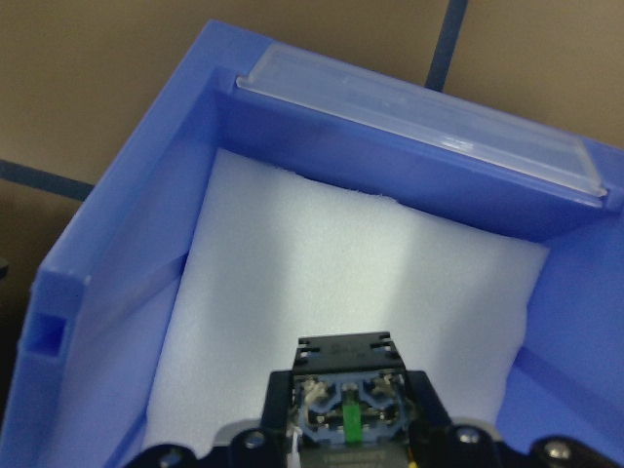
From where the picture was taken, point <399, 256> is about 0.23 m away.
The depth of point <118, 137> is 0.24 m.
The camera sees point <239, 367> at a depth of 0.23 m.
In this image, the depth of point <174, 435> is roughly 0.23 m.
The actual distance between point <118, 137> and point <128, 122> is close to 0.01 m.
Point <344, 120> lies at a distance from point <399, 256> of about 0.08 m.
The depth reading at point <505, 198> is 0.20 m.
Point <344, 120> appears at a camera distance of 0.18 m.
